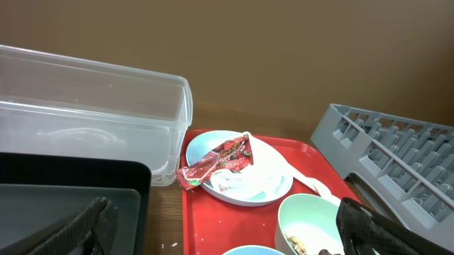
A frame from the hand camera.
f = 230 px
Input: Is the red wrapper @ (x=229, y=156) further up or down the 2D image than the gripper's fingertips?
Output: The red wrapper @ (x=229, y=156) is further up in the 2D image.
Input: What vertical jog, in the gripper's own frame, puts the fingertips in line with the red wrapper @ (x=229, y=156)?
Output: It's 12.3 cm down.
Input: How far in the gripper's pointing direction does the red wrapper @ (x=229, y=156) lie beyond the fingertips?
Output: That'd be 22.8 cm.
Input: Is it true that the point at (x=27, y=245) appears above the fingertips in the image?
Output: No.
